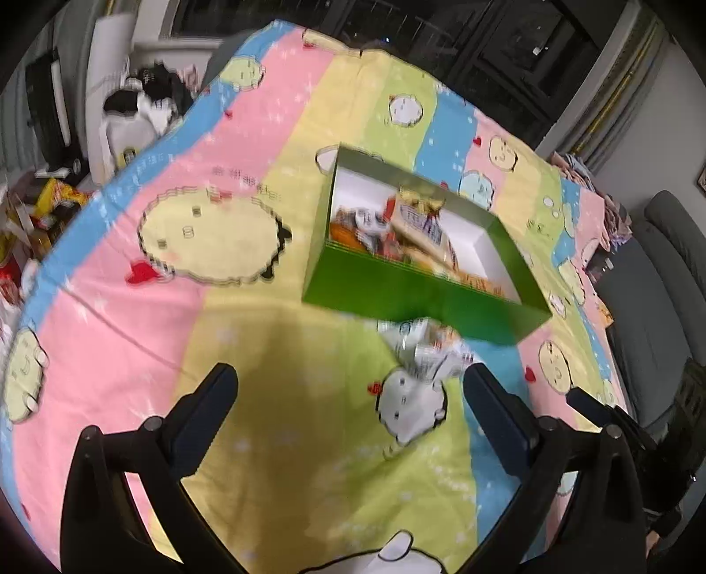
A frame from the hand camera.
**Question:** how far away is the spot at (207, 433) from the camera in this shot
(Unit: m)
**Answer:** 0.074

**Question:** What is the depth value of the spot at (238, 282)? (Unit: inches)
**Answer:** 8.4

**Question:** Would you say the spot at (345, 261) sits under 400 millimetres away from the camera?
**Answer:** Yes.

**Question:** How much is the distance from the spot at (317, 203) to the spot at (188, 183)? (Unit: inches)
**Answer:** 6.3

